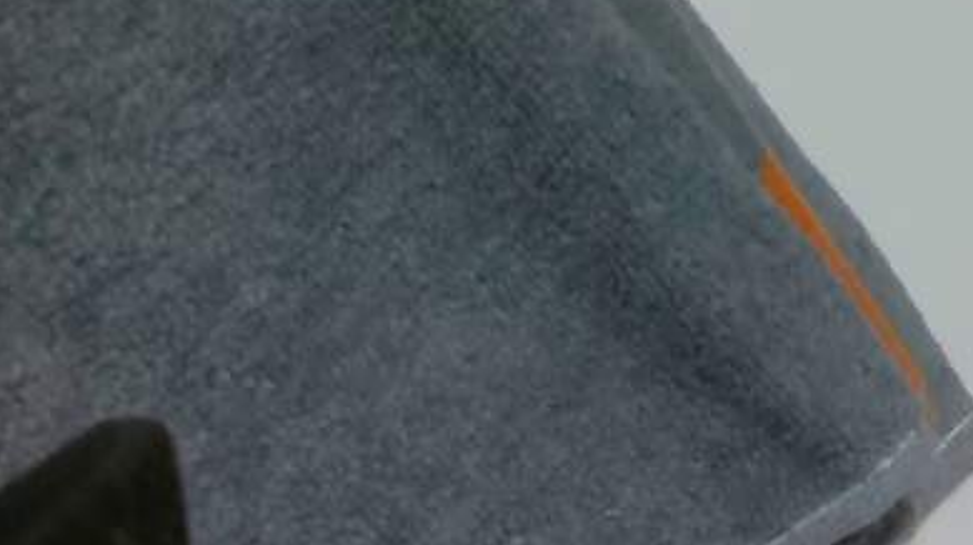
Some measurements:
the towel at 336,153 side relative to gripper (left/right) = left
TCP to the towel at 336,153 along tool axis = 97 millimetres
